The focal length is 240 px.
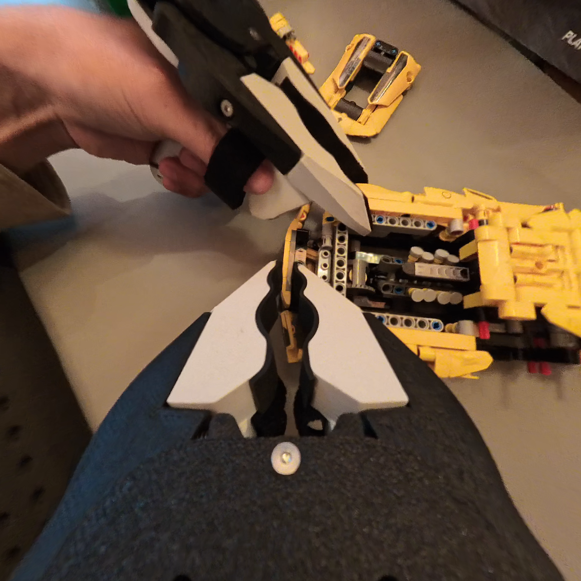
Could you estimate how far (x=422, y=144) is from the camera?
8.72 inches

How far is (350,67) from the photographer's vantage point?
0.22 meters

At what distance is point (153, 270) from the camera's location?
0.660 feet

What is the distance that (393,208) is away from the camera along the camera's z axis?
152mm

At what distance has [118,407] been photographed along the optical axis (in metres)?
0.06

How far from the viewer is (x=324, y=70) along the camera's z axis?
0.24 m

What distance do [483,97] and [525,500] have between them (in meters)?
0.33

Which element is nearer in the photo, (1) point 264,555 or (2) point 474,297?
(1) point 264,555

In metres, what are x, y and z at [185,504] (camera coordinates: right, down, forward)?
(-0.019, 0.038, 0.043)

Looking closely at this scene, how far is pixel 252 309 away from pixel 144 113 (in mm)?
112

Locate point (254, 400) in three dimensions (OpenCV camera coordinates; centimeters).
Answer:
(-1.0, 3.2, 7.0)

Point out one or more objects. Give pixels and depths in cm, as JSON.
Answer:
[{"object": "car", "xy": [518, 267], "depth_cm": 12.6}]

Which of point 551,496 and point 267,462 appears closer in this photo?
point 267,462

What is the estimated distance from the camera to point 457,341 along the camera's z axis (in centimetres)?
13.2

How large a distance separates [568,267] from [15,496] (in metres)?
0.34

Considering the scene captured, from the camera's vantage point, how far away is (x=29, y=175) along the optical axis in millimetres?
176

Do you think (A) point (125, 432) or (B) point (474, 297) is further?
(B) point (474, 297)

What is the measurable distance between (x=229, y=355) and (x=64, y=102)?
15.8 cm
